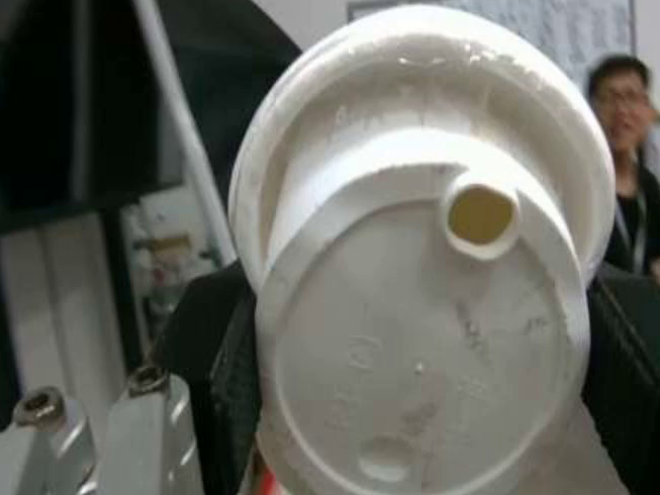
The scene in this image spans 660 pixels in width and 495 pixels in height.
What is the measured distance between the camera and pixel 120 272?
114.7cm

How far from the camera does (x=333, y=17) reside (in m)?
2.419

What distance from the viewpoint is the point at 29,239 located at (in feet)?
2.703

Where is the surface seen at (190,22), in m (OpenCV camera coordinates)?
(-0.295, -0.359, 1.070)

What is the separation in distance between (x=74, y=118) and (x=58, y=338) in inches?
11.22

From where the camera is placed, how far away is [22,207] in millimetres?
750

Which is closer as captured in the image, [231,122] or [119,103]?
[119,103]

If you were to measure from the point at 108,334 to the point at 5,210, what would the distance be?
1.299 feet

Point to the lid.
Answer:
(423, 267)

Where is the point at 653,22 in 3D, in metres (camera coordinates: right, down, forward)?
(1.686, -0.882, 2.401)

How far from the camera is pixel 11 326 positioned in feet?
2.508

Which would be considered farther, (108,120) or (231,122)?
(231,122)

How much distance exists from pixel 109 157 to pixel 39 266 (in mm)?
176

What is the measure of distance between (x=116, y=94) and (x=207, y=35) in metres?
0.264

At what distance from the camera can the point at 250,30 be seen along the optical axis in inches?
46.43

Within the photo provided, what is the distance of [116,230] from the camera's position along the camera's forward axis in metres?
1.130

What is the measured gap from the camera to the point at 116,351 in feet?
3.646
